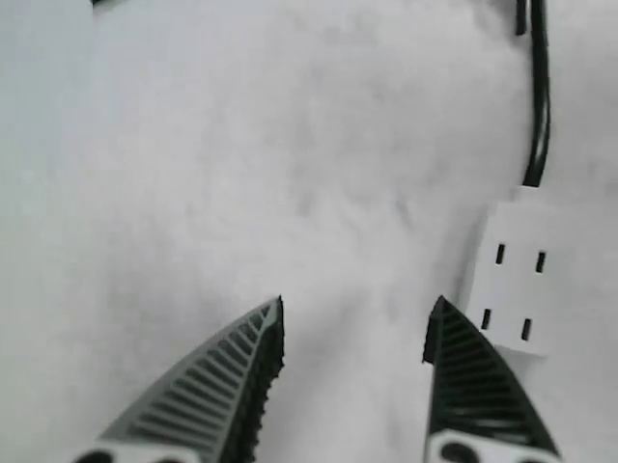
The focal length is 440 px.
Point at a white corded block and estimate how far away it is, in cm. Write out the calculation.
Location: (516, 286)
Opposite edges: (500, 346), (539, 197)
Size in pixels = sqrt((539 - 500)^2 + (346 - 197)^2) = 154 px
True size ≈ 5.0 cm
Distance = focal length * true size / size in pixels = 440 * 5.0 / 154 = 14.3 cm
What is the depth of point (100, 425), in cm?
18.0
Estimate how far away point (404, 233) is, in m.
0.152
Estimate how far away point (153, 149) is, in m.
0.177
